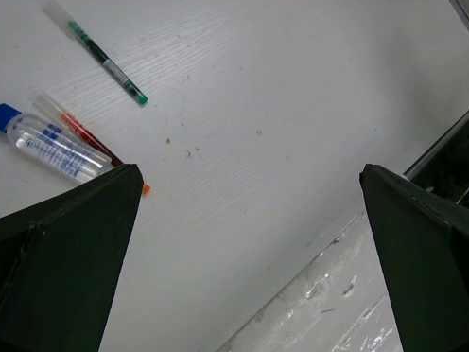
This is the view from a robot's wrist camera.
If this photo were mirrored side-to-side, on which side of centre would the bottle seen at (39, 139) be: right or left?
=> right
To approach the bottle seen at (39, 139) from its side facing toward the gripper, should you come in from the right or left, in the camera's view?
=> right
